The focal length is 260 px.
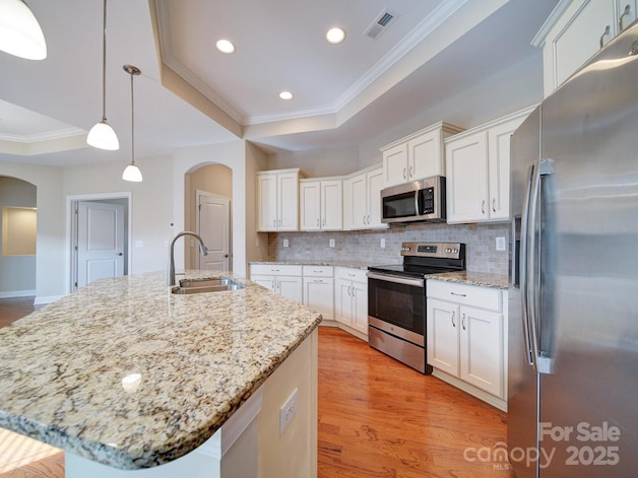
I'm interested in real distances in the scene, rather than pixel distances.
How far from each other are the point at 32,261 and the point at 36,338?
7.72 m

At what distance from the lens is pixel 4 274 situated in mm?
5716

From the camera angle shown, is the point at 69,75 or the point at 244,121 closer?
the point at 69,75

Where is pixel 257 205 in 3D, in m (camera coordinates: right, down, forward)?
(-0.97, -0.53, 4.14)

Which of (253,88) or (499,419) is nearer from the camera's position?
(499,419)

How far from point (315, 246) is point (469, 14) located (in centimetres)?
318

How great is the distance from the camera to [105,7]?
1.59m

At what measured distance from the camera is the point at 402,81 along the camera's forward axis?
246cm

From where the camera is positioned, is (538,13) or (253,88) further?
(253,88)

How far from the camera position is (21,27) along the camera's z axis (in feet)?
3.07

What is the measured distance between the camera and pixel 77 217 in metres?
5.10

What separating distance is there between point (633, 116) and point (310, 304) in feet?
11.2

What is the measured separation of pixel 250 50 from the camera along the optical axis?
7.86 ft

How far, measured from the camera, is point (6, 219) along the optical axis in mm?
5834

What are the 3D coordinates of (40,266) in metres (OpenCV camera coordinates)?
(-5.32, 0.52, 5.00)

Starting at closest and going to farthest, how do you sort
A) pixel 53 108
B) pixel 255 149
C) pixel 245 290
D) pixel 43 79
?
pixel 245 290 → pixel 43 79 → pixel 53 108 → pixel 255 149

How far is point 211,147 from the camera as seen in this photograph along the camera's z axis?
3953 mm

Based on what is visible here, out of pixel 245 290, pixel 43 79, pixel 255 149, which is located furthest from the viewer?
pixel 255 149

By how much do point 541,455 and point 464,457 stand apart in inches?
24.3

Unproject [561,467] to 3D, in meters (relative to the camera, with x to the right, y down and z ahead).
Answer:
(0.84, 0.79, 0.92)

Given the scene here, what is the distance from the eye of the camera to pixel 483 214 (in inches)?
86.3

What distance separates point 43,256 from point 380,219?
630 centimetres

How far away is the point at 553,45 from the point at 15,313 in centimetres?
760
